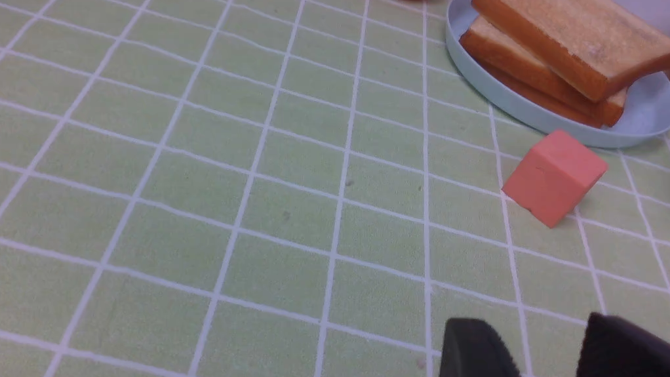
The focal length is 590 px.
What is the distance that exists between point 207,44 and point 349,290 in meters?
0.196

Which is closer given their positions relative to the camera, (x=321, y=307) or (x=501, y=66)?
(x=321, y=307)

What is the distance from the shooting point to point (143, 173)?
0.286 m

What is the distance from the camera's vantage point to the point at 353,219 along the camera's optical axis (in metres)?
0.305

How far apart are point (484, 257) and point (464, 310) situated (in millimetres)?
40

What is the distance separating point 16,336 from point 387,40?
32.8cm

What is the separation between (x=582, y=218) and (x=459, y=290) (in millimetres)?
115

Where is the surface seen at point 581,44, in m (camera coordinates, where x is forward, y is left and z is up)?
(0.413, -0.166, 0.097)

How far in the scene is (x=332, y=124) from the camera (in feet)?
1.170

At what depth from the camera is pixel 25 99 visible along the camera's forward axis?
0.298m

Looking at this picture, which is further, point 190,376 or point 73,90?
point 73,90

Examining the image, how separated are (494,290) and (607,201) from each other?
131mm

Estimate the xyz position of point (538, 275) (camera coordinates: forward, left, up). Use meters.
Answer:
(0.315, -0.107, -0.046)

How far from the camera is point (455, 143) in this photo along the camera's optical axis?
379 millimetres

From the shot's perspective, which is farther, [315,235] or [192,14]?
[192,14]

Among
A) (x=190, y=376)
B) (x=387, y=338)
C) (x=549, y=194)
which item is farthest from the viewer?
(x=549, y=194)

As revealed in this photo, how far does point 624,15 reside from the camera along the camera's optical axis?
46.5 centimetres

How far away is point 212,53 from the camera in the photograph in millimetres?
373

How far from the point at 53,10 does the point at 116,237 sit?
0.592 ft

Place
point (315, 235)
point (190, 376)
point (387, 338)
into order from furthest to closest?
point (315, 235)
point (387, 338)
point (190, 376)

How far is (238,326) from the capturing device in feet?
0.792

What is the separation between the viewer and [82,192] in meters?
0.267

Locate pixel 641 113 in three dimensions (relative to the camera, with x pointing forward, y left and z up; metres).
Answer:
(0.467, -0.233, 0.057)
